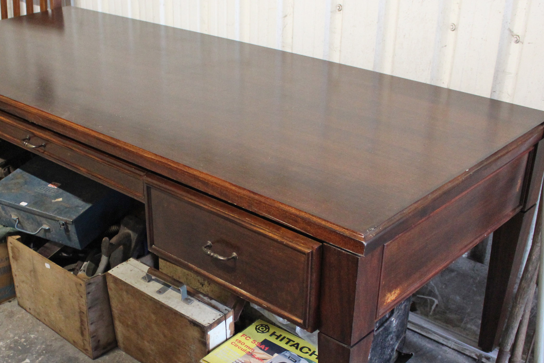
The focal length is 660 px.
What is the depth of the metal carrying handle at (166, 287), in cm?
192.1
